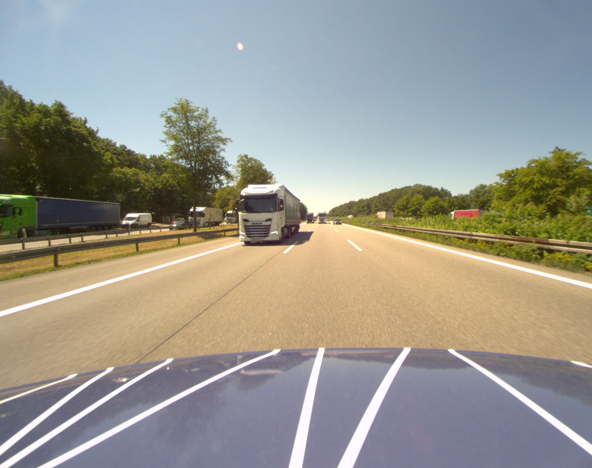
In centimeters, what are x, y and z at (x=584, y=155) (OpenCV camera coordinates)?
(3549, -952, 2696)

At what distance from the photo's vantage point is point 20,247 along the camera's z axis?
67.5 ft

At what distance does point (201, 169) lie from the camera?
28481 millimetres

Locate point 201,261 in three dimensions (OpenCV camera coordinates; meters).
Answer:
(-3.87, 1.12, 11.10)

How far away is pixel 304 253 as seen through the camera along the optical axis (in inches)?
470

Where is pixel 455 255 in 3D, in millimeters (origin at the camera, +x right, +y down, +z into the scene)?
(6468, 861, 9624)

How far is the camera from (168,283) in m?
7.32

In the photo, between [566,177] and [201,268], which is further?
[566,177]

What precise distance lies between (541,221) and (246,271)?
427 inches

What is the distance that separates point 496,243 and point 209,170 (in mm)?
26663

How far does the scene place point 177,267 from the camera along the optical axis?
980 centimetres

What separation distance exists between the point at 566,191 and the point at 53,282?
1847 inches

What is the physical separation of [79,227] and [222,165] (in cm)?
1730

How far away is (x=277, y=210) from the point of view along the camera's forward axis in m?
15.7

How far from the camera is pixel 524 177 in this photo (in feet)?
104

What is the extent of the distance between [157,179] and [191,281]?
67.8 metres

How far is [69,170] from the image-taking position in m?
34.0

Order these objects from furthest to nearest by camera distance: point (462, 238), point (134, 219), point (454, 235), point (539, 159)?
point (134, 219) → point (539, 159) → point (454, 235) → point (462, 238)

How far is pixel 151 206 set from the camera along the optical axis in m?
64.0

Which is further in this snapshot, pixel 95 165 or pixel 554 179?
pixel 95 165

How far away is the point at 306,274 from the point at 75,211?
33.4 m

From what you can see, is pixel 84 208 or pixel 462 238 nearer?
pixel 462 238

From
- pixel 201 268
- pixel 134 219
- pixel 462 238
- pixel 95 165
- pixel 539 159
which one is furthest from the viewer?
pixel 134 219
